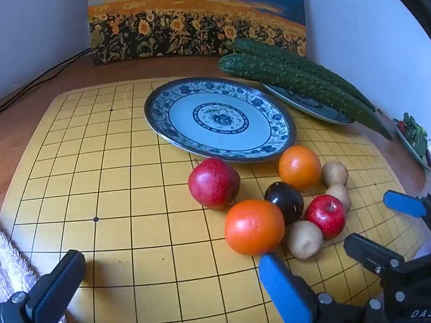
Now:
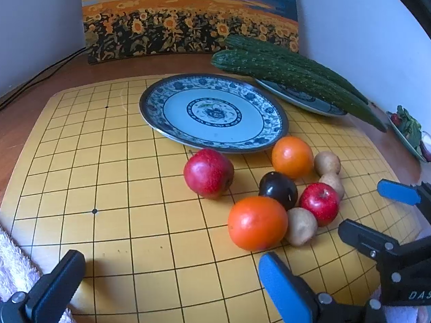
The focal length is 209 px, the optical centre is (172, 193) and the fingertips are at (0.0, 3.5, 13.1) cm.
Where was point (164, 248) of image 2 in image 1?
[166, 260]
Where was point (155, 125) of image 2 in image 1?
[159, 130]
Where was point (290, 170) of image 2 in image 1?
[297, 181]
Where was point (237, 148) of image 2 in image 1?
[243, 156]
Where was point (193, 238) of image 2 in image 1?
[196, 249]
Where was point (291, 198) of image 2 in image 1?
[296, 209]
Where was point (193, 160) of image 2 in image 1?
[199, 170]
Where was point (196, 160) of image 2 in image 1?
[201, 170]
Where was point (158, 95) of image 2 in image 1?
[163, 99]
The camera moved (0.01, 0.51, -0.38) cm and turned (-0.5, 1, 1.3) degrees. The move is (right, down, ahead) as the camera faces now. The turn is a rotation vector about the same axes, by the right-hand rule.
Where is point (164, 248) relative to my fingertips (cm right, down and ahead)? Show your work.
Same point in image 1: (166, 260)
Lens distortion: too large to triangulate
Depth by eye ≈ 12.0 cm
Right of the camera = (x - centre x) · depth / focal length = (164 - 172) · 12.0 / 209 = -0.5 cm
Down from the camera = (y - centre y) · depth / focal length = (248 - 193) · 12.0 / 209 = 3.2 cm
From the fingertips = (right, down, depth) - fingertips = (-0.5, 3.2, 12.0) - (0.0, 3.5, 13.1) = (-0.5, -0.3, -1.1) cm
If I closed now, would that point be between the fingertips? yes
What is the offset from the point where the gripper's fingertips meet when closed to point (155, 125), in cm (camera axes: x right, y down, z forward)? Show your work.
Same point in image 1: (159, 130)
Lens distortion: small
With the camera's turn undone = (159, 130) rotated by (0.5, -1, -1.3) degrees = (154, 128)
Parallax in y = 128 - 125 = 3 px, too small to triangulate
Depth by eye ≈ 16.6 cm
Right of the camera ≈ -1.4 cm
Down from the camera ≈ -5.7 cm
From the fingertips = (right, down, depth) - fingertips = (-1.4, -5.7, 16.6) - (0.0, 3.5, 13.1) = (-1.4, -9.2, 3.5) cm
If I closed now, would that point be between the fingertips? no
